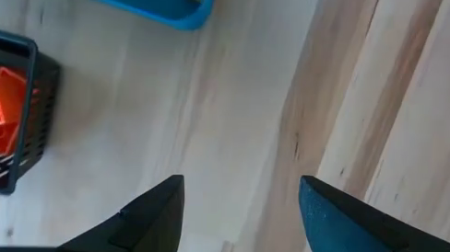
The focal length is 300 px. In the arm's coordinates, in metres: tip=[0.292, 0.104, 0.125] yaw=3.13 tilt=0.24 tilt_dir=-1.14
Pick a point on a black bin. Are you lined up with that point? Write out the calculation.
Black bin: pixel (28, 108)
Where the gripper would land: (250, 139)
Error right in the picture ~ -0.150 m
Error up in the picture ~ 0.027 m
Picture right, in the arm's axes = (cos(yaw), sin(yaw)) = (cos(3.13), sin(3.13)) = (-1.000, 0.012)
Picture up, in the arm's axes = (-sin(yaw), cos(yaw)) = (-0.012, -1.000)
Move = error right * picture right + error up * picture up = -0.150 * (-1.000, 0.012) + 0.027 * (-0.012, -1.000) = (0.150, -0.029) m
Target = tip + move = (0.292, 0.104) + (0.150, -0.029) = (0.442, 0.075) m
Distance to move = sqrt(0.150**2 + (-0.029)**2) = 0.153 m
Lined up (within 0.02 m)? 0.153 >= 0.02, so no
